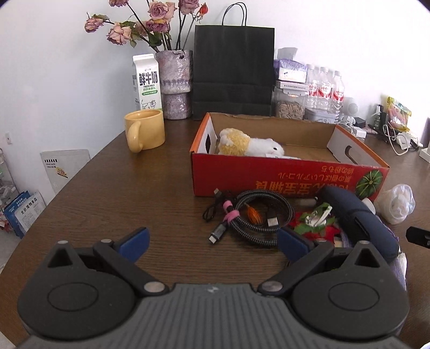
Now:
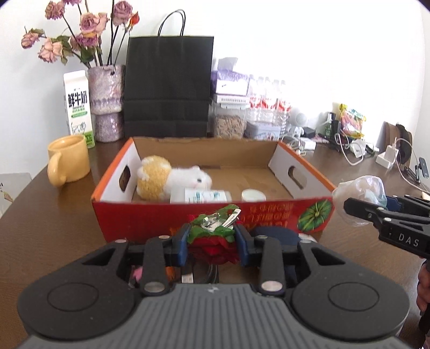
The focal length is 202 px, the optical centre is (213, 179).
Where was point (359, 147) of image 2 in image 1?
[405, 140]
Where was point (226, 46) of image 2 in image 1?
[286, 38]
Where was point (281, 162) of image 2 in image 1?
[338, 143]
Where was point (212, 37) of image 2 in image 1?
[273, 29]
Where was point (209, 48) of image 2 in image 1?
[271, 38]
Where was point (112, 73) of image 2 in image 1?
[181, 57]
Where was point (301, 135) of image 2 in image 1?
[353, 124]
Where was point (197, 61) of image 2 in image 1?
[261, 50]
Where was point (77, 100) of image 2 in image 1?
[148, 79]
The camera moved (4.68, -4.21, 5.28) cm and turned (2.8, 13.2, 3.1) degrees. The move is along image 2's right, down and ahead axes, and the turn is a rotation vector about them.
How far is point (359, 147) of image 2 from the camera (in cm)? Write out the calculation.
Same point in image 1: (405, 140)
Lens distortion: too large to triangulate
Depth by eye ~ 66.5 cm
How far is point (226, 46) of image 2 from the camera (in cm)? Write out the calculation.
Same point in image 1: (286, 38)
Lens distortion: too large to triangulate
Depth by eye ~ 58.3 cm
